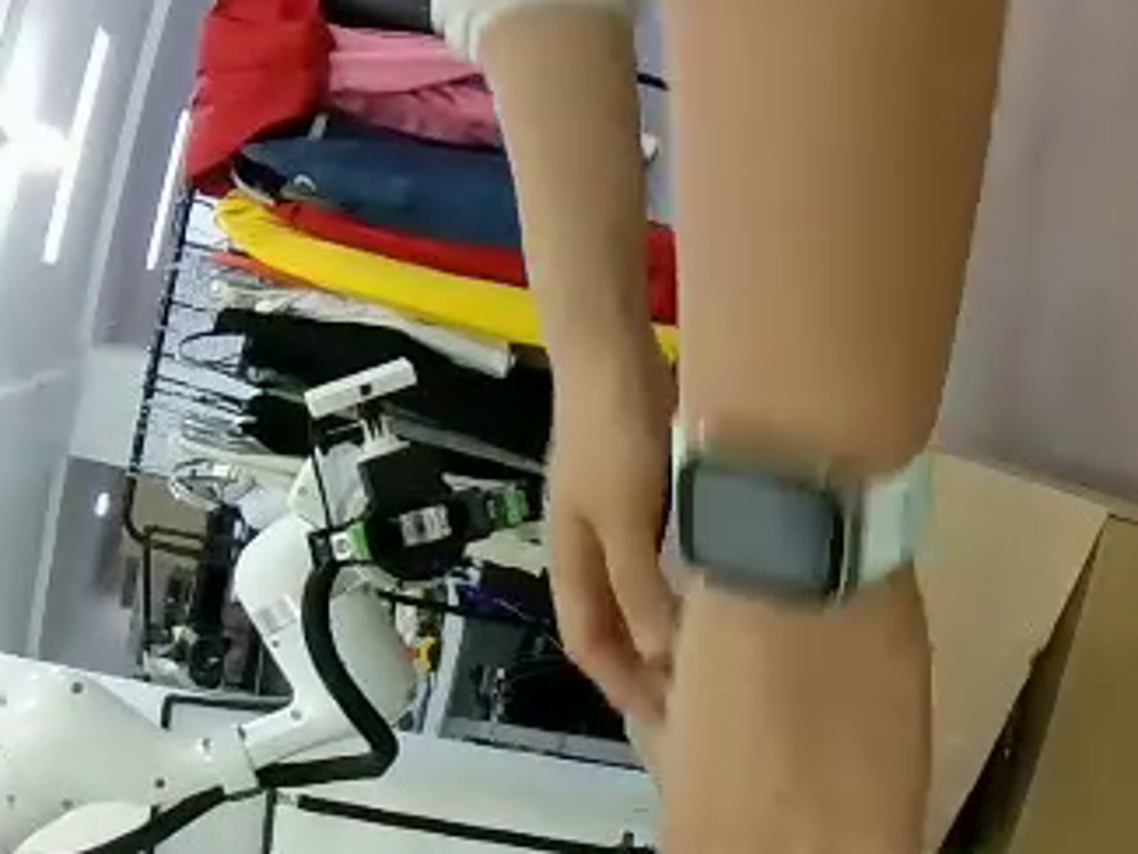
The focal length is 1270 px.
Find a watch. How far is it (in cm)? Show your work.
Position in the image: (772, 530)
Edges: (787, 601), (801, 469)
Span in pixels = sqrt((801 - 787)^2 + (601 - 469)^2) = 133 px
True span: about 3.2 cm
Depth = focal length * true span / span in pixels = 1270 * 3.2 / 133 = 30.6 cm
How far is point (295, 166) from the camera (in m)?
1.937
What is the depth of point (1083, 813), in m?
0.371
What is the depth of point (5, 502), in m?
5.213
